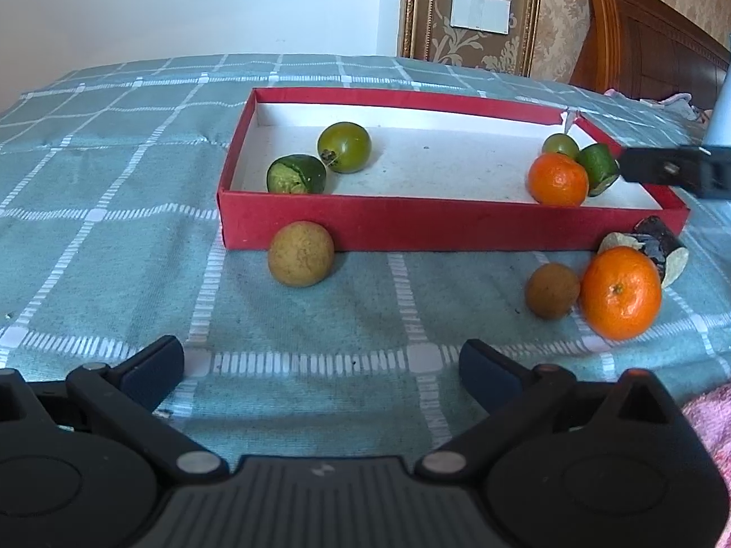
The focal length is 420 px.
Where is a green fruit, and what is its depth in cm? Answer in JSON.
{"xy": [344, 144], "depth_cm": 25.9}
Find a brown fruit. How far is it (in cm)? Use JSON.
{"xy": [553, 289], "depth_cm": 16.7}
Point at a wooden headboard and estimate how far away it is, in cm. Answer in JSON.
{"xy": [640, 48], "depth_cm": 93.7}
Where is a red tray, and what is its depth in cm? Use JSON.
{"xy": [444, 177], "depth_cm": 28.2}
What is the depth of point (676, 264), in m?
0.181
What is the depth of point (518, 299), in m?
0.186
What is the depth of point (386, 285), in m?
0.193
